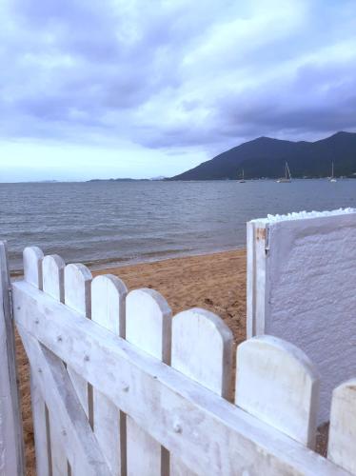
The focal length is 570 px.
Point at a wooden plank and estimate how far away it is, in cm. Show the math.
Location: (84, 307)
Edge pixels: (76, 264), (91, 426)
Span in the image = √((91 − 76)² + (426 − 264)²) = 163 px
True span ≈ 50.0 cm
Distance from the camera = focal length × true span / span in the image = 570 × 50.0 / 163 = 174.8 cm
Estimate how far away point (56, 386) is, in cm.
180.2
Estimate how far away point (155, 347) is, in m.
1.595
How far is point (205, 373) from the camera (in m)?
1.529
